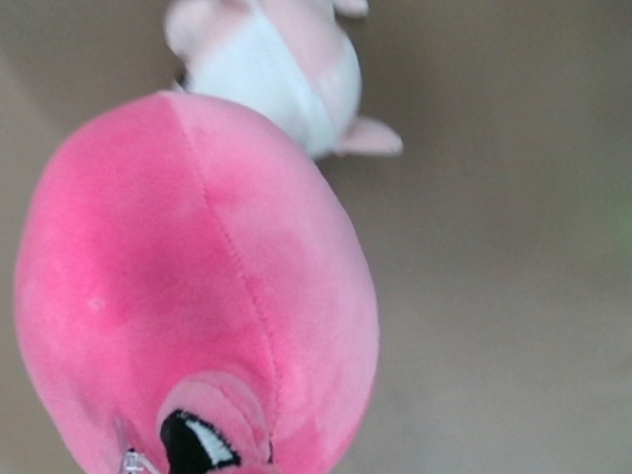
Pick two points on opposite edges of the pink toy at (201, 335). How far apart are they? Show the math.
True span: about 12.6 cm
Endpoints: (59, 428), (355, 236)
Span in the image = sqrt((355 - 59)^2 + (428 - 236)^2) = 353 px
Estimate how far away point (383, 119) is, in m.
0.473
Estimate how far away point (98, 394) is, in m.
0.163
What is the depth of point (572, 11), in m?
0.468
